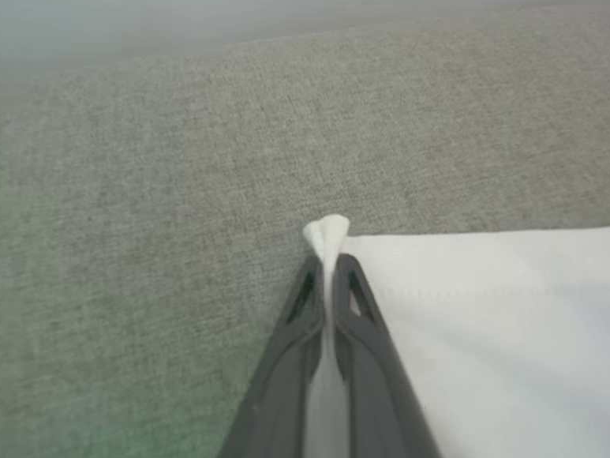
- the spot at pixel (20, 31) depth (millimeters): 214
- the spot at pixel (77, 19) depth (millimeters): 217
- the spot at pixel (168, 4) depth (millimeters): 222
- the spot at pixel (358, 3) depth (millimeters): 251
